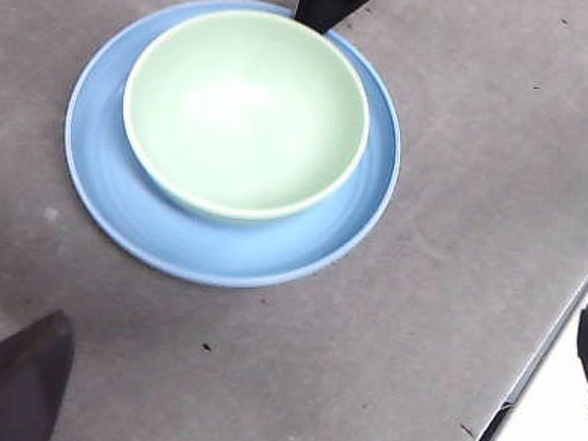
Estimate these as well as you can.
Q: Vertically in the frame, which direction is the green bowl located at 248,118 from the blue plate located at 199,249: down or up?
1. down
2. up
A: 2
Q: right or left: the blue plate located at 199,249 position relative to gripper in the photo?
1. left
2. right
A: 1
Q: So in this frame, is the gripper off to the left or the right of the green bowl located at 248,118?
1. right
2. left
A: 1
